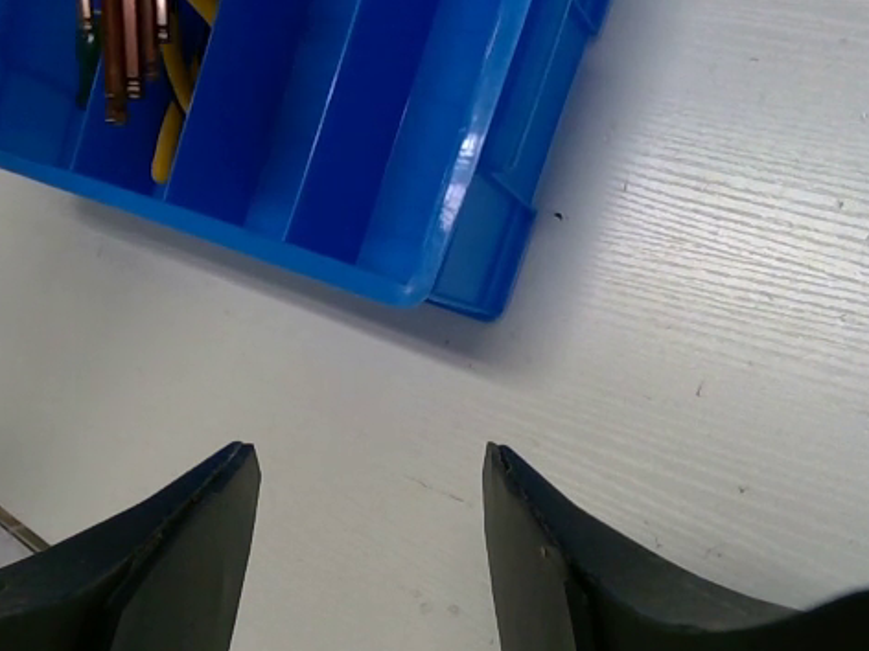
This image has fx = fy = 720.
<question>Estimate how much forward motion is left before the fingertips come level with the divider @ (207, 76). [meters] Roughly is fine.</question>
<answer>0.26 m</answer>
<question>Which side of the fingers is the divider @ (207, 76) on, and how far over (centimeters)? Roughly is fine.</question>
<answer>Left by 9 cm</answer>
